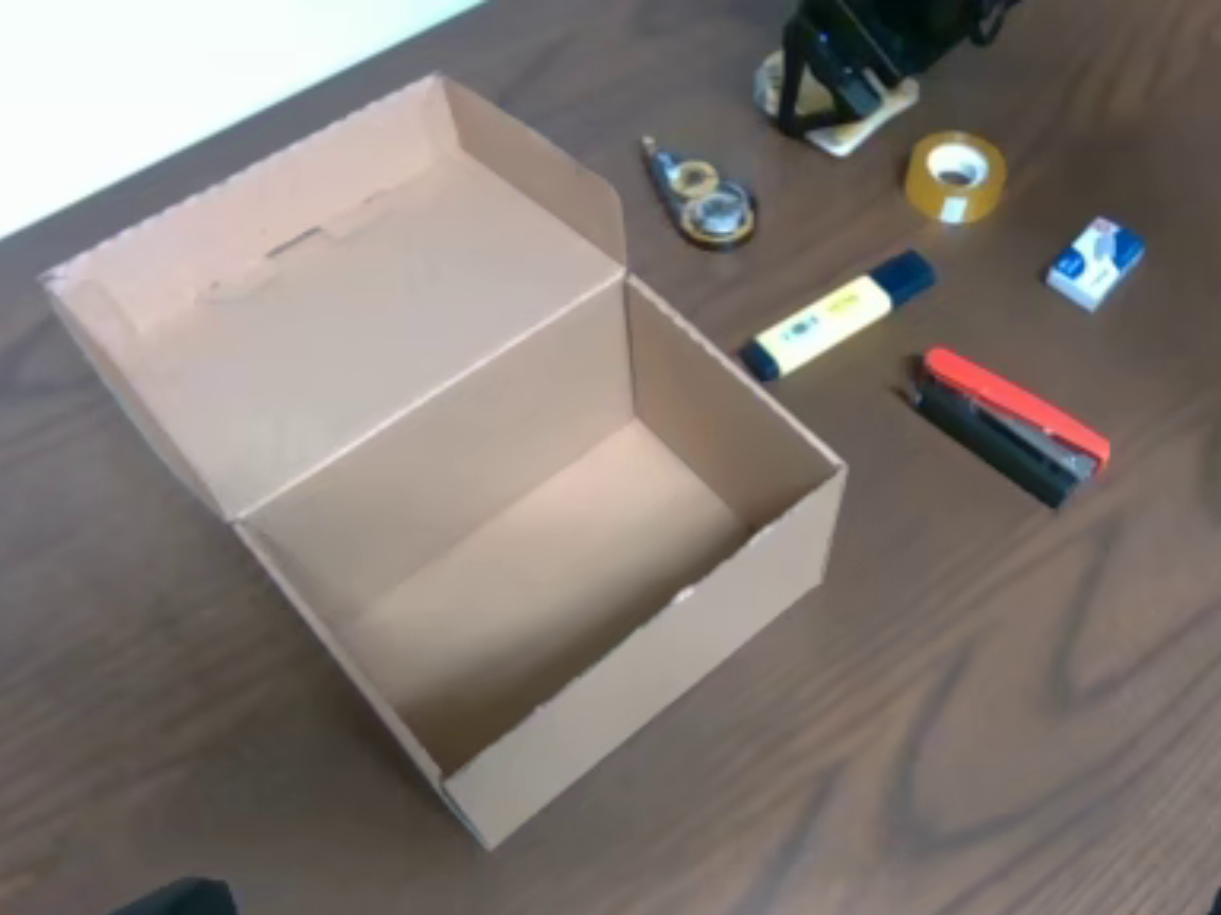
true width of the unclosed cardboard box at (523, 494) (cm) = 19.2
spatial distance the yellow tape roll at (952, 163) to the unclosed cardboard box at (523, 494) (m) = 0.318
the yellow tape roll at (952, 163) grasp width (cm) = 5.3
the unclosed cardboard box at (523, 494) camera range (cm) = 50.3
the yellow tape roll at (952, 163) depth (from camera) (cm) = 59.5
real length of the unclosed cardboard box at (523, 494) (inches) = 11.6
